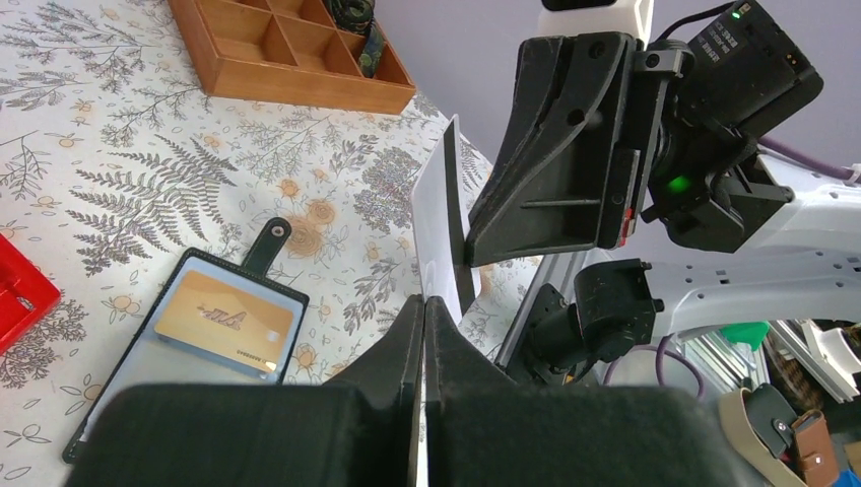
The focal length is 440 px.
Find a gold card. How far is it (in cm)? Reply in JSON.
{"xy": [216, 317], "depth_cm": 31.6}
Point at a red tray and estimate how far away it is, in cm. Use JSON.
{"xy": [27, 291], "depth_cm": 23.6}
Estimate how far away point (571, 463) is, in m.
0.030
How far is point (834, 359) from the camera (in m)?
1.097
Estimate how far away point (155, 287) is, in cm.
31.4
